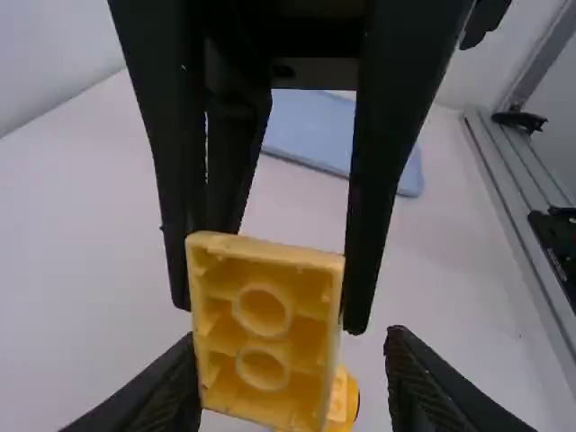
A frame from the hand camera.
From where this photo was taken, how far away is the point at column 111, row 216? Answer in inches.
14.5 in
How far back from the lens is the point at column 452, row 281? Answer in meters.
0.413 m
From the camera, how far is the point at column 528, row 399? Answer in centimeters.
32.0 cm
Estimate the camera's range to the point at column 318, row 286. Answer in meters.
0.067 m
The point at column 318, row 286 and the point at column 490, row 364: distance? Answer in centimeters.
35.4 cm
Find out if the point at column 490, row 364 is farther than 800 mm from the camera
no
